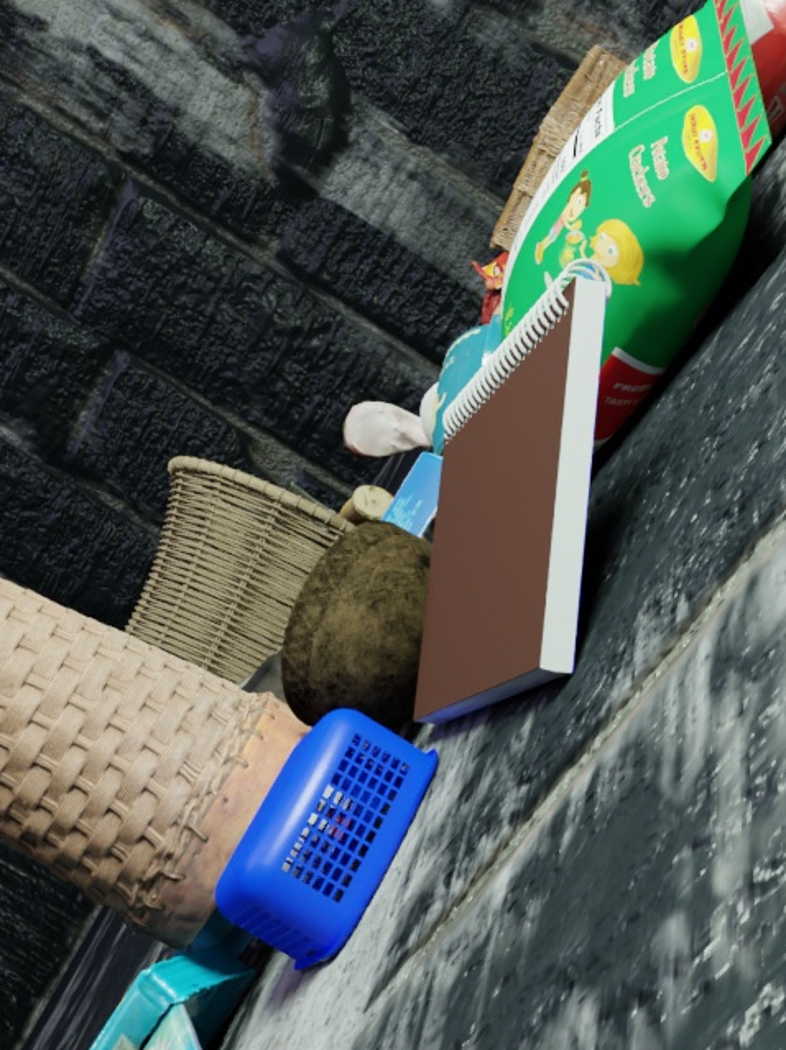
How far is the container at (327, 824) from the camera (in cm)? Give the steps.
Endpoints: (386, 727), (264, 944)
Actual span ≈ 12.1 cm
Apparent span = √((386 − 264)² + (944 − 727)²) = 249 px
Focal length ≈ 1510 px
Distance = focal length × actual span ÷ apparent span = 1510 × 12.1 ÷ 249 = 73.4 cm
